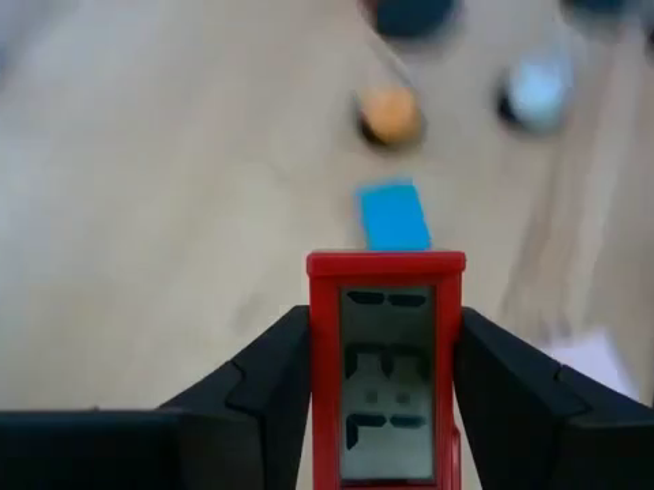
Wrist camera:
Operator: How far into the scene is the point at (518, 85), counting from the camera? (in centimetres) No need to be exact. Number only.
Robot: 29
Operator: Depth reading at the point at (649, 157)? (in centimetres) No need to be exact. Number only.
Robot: 30
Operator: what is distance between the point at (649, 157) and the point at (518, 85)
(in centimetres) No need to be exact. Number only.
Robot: 11
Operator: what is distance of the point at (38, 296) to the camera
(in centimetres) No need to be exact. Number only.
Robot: 27
